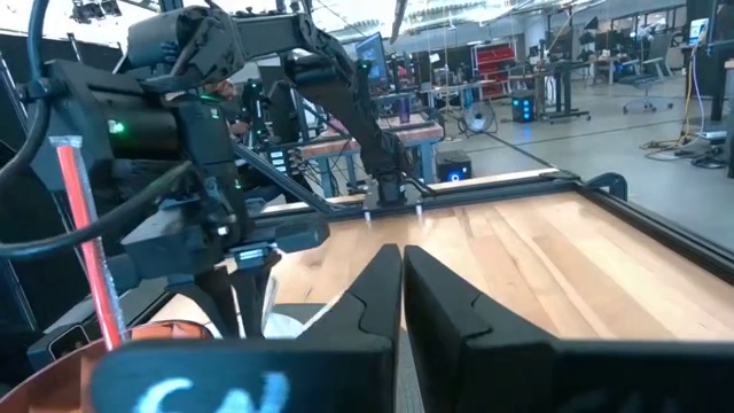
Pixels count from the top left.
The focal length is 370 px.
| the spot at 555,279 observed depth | 19 in |
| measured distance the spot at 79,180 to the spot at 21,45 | 101 in |
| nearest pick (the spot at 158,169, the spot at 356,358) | the spot at 356,358 |
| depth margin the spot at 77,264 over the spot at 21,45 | 13 in |
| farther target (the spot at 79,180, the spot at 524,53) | the spot at 524,53 |
